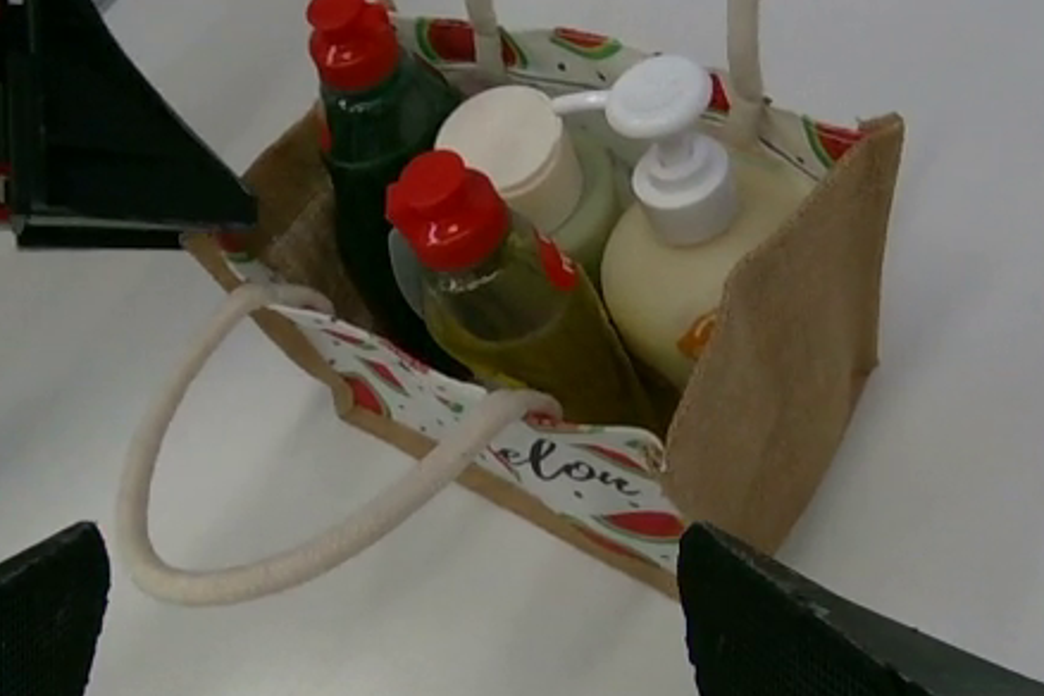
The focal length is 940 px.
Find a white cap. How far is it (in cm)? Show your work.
Pixel: (511, 137)
Opposite edges: (466, 100), (580, 194)
Span in pixels = √((580 − 466)² + (194 − 100)²) = 148 px
Actual span ≈ 5.4 cm
Distance = focal length × actual span / span in pixels = 940 × 5.4 / 148 = 34.3 cm
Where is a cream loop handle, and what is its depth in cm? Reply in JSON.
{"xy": [230, 585], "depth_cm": 25.8}
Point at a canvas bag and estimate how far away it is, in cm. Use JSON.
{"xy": [742, 454], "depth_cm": 30.6}
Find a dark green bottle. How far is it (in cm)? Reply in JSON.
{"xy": [389, 101], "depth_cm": 33.0}
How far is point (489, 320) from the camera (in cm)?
28.5
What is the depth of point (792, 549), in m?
0.38
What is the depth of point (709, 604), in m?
0.14
